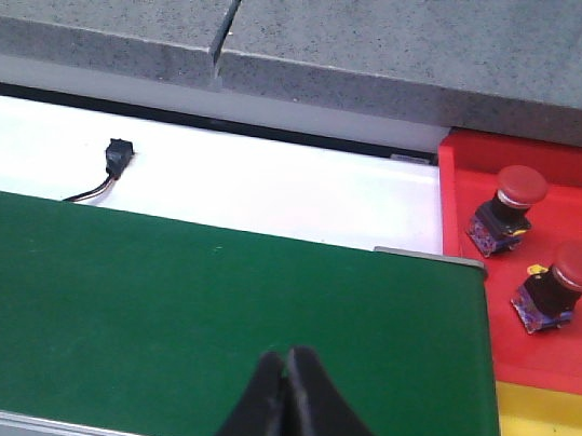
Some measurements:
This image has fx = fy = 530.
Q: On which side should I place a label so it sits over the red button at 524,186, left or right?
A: right
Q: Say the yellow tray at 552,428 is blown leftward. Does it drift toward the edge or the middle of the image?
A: the middle
